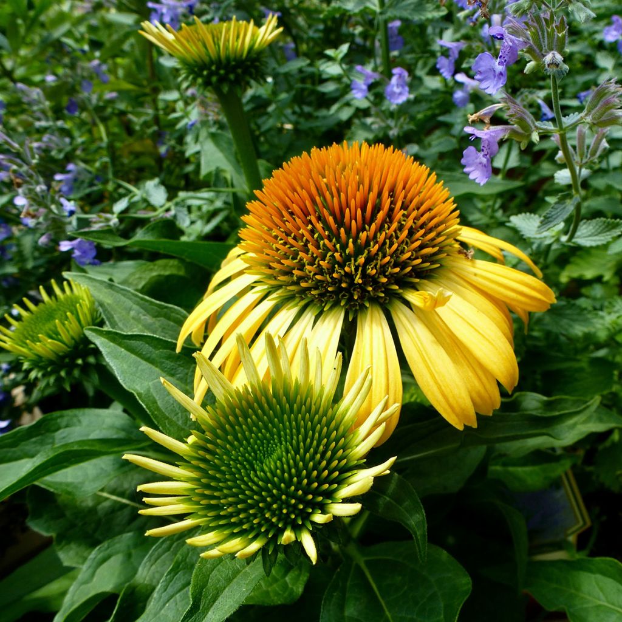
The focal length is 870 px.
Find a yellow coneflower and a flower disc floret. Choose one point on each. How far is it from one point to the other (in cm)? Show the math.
Yellow coneflower: at (370, 280), depth ≈ 17.5 cm
Flower disc floret: at (267, 457), depth ≈ 15.8 cm
Gap in the image plane ≈ 3.8 cm
Depth gap = 17.5 - 15.8 = 1.7 cm
Total distance = √(gap in the image plane² + depth gap²) = √(3.8² + 1.7²) = 4.2 cm
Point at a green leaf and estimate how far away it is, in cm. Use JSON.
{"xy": [131, 308], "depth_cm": 20.4}
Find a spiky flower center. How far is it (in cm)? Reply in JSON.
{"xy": [348, 225], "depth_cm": 17.8}
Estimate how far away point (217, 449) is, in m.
0.161
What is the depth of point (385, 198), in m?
0.179
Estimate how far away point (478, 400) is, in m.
0.167
